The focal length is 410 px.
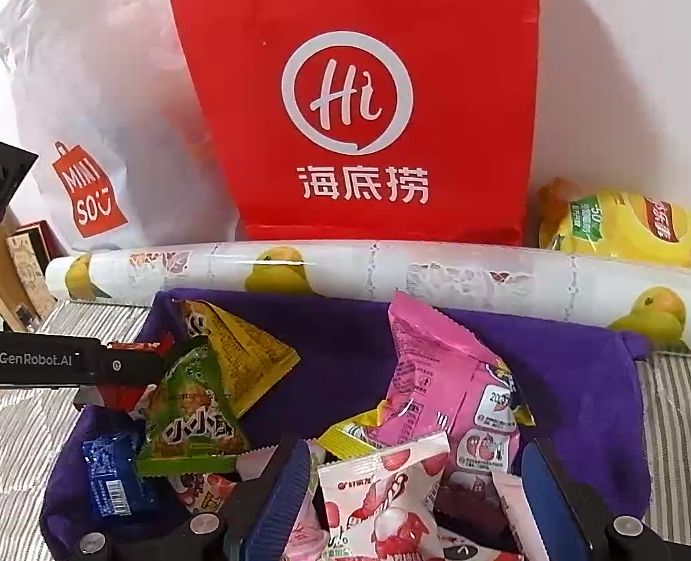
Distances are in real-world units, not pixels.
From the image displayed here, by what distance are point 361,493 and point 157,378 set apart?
12.6cm

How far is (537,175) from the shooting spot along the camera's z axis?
337mm

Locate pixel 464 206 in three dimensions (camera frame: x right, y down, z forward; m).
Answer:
(0.076, -0.050, 0.258)

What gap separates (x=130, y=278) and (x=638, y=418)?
1.276 ft

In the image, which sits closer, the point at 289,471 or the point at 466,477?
the point at 289,471

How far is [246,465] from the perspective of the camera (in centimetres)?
20.4

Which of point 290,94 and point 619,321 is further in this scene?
point 290,94

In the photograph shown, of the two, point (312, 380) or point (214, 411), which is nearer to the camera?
point (214, 411)

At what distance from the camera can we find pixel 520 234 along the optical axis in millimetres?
265

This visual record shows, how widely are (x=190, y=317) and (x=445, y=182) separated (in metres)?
0.182

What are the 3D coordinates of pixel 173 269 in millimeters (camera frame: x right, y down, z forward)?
(-138, -12, 306)

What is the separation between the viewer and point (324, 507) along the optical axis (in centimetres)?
17.3

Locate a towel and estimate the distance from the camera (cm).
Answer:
(574,380), 20.4 cm

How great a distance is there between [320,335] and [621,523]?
229 mm

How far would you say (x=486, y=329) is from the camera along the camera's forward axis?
0.765 ft

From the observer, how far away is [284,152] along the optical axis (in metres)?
0.277

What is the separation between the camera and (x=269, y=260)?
27.4 centimetres

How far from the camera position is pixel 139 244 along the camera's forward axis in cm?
33.8
